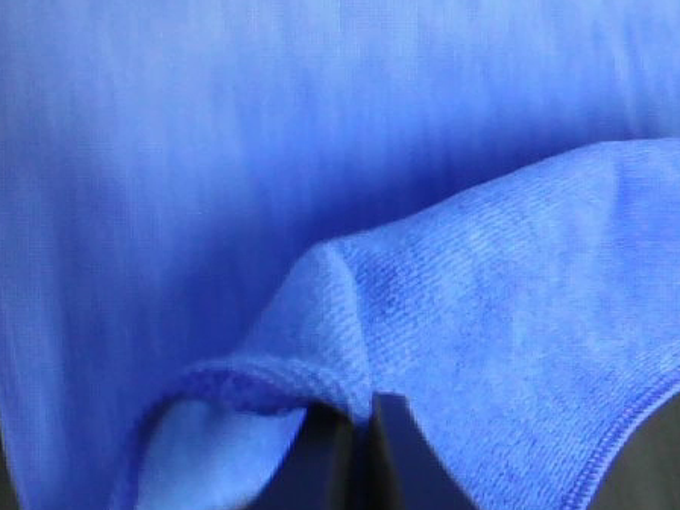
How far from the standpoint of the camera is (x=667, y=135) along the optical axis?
0.31 metres

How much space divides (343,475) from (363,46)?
6.53 inches

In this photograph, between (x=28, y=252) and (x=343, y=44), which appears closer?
(x=28, y=252)

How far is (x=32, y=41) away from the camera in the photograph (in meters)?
0.18

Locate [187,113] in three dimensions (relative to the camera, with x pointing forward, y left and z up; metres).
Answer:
(0.204, 0.041, 0.038)

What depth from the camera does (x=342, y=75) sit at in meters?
0.23

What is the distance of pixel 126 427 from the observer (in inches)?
7.71

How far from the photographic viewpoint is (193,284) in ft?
0.67

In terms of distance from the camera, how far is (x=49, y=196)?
188 millimetres

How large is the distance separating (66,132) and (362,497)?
12.8cm

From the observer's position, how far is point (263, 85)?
21.5cm

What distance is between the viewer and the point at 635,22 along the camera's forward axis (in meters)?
0.30

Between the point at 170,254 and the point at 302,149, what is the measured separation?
0.05m

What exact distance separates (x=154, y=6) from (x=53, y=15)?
26 millimetres

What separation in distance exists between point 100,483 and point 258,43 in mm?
126

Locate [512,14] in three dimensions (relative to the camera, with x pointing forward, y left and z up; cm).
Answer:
(26.4, -6.1, 8.5)

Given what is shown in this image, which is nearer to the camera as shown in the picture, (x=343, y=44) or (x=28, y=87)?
(x=28, y=87)

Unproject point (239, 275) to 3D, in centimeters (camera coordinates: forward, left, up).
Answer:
(21.0, 2.8, -0.6)

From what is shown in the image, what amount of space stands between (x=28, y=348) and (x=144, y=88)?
72 millimetres

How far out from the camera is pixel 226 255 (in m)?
0.21
